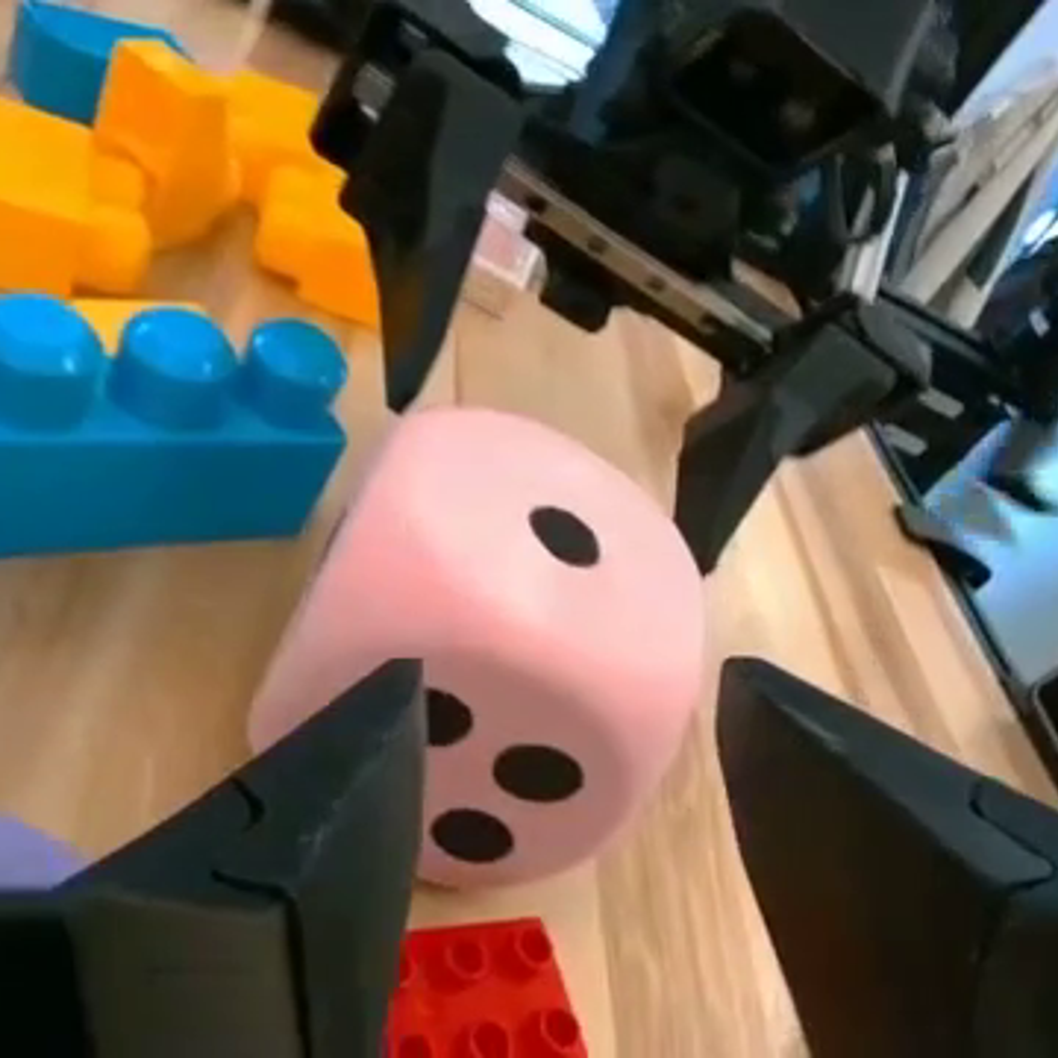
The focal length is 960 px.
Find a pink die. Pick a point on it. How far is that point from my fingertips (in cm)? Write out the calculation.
Where the fingertips would meet: at (588, 704), depth: about 11.0 cm
Pink die: at (495, 636), depth: about 16.8 cm
Forward = object depth - fingertip depth = 16.8 - 11.0 = 5.8 cm
Right of the fingertips: about -1.1 cm
Down from the fingertips: about -0.2 cm
Straight-line distance = sqrt(forward^2 + right^2 + down^2) = sqrt(5.8^2 + (-1.1)^2 + (-0.2)^2) = 5.9 cm
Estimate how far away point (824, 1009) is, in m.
0.082
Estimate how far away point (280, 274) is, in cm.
37.0
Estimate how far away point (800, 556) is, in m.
0.420
